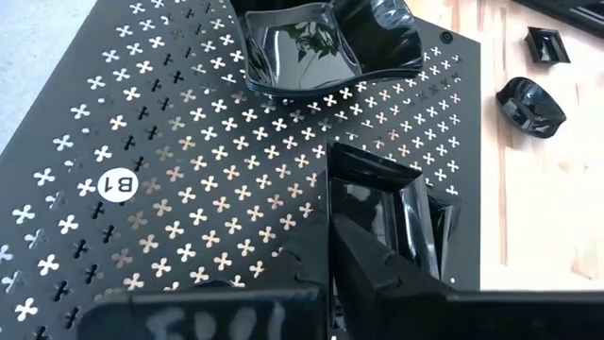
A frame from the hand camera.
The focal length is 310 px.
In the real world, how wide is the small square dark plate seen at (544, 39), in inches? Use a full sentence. The estimated width of the small square dark plate seen at (544, 39) is 2.4 inches.
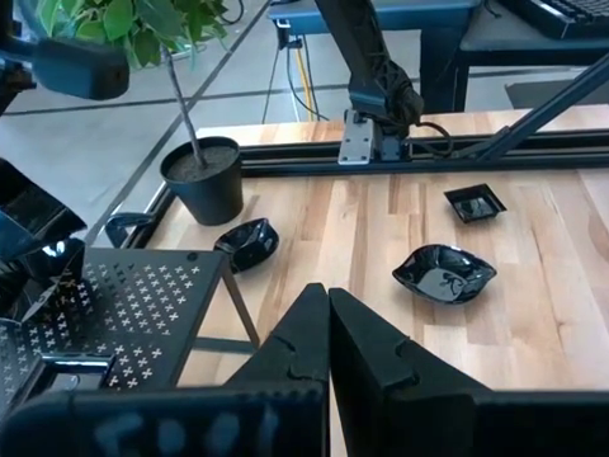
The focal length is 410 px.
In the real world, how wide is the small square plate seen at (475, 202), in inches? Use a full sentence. The estimated width of the small square plate seen at (475, 202) is 2.4 inches.
